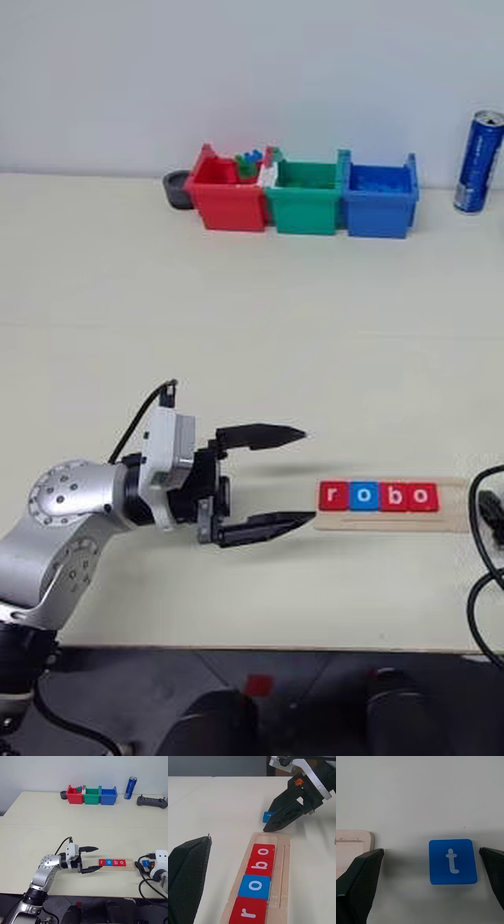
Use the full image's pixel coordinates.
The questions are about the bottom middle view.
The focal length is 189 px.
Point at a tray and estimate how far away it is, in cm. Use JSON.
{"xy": [278, 897], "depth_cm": 17.3}
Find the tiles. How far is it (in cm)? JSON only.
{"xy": [255, 886], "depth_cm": 18.0}
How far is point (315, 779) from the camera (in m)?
0.27
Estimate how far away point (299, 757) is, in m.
0.25
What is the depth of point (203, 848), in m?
0.09
